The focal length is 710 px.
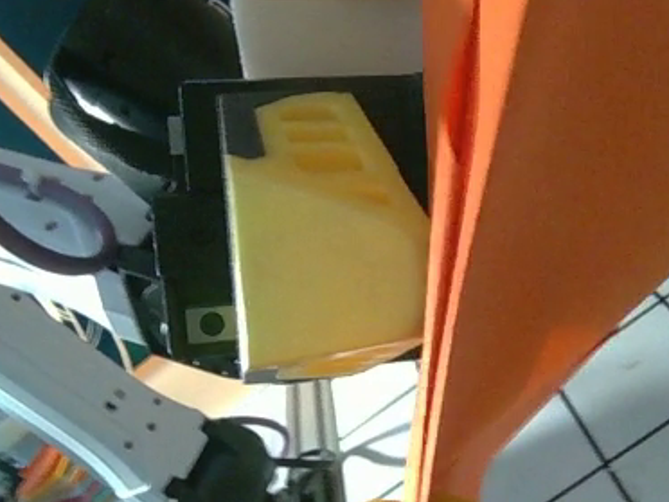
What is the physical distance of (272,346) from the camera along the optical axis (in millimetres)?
107

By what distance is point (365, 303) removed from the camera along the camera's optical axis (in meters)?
0.100

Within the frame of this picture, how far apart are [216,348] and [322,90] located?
69 mm

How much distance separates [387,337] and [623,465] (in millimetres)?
389

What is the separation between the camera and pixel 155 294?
295mm

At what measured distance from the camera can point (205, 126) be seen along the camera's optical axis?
16.4 centimetres

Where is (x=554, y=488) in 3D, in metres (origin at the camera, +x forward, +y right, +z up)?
(0.448, 0.144, -0.155)

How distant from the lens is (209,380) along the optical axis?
853mm

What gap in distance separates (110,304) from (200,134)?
16.9 cm

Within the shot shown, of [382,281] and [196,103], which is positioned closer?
[382,281]

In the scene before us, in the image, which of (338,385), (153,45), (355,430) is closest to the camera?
(153,45)

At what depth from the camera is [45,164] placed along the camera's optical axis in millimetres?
348

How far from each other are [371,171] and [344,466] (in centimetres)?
54.8

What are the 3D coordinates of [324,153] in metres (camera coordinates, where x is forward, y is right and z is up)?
(0.120, -0.001, 0.016)

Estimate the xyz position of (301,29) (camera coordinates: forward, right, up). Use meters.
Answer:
(0.168, -0.007, 0.052)

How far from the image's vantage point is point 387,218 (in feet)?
0.327

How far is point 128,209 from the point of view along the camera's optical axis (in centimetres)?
32.0

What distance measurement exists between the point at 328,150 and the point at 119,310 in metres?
0.215

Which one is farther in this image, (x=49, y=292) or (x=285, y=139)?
(x=49, y=292)

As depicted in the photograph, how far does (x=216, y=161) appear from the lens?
0.166 meters

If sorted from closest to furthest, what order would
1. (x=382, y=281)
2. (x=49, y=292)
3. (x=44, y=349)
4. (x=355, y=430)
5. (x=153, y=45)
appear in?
(x=382, y=281) → (x=153, y=45) → (x=49, y=292) → (x=44, y=349) → (x=355, y=430)

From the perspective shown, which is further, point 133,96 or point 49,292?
point 49,292

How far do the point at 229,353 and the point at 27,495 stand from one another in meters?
0.906
